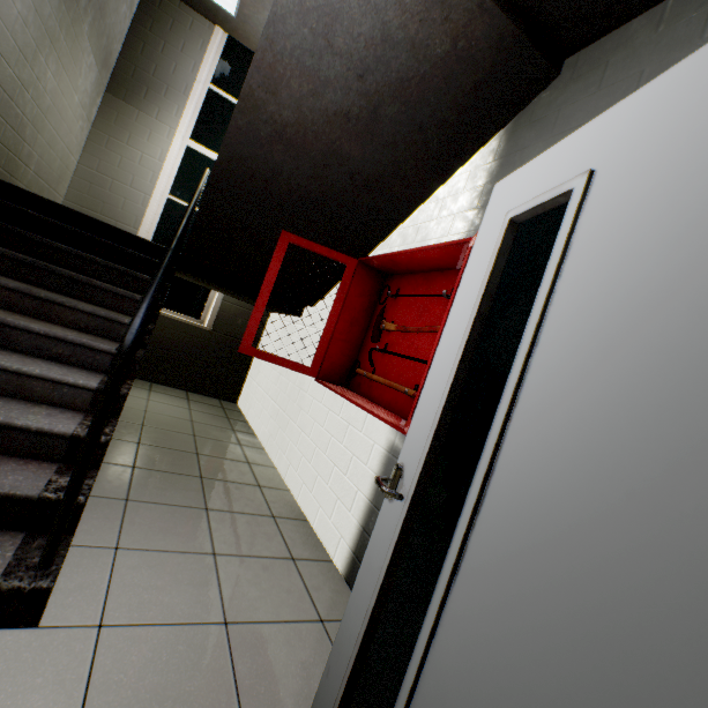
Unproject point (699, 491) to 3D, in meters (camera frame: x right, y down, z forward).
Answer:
(0.43, 0.17, 0.47)

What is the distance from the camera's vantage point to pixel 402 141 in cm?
252

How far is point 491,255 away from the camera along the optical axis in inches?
45.1

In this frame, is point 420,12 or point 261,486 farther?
point 261,486

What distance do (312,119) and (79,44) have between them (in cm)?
310

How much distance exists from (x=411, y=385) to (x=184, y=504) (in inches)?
68.9

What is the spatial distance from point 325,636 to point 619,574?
177 centimetres

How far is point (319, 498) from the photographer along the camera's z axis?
9.56ft

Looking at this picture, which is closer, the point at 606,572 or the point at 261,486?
the point at 606,572

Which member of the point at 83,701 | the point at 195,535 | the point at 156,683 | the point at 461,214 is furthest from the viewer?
the point at 461,214

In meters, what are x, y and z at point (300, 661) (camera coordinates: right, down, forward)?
(-0.24, 1.35, 1.64)

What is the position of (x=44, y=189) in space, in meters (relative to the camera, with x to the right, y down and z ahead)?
(-3.43, -1.82, 4.03)

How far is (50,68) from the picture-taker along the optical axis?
3239 millimetres

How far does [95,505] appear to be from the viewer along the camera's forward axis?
2.18m

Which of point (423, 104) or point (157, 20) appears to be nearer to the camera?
point (423, 104)

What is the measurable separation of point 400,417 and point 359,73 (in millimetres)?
2082

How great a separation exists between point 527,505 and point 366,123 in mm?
2504

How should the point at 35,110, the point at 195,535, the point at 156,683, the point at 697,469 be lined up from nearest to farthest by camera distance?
the point at 697,469, the point at 156,683, the point at 195,535, the point at 35,110

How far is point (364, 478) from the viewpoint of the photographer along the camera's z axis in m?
2.50

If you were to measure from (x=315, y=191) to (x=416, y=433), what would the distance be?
2.35 meters

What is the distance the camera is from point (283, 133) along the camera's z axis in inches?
99.2

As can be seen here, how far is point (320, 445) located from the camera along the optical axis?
10.4 feet

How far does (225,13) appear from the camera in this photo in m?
4.86
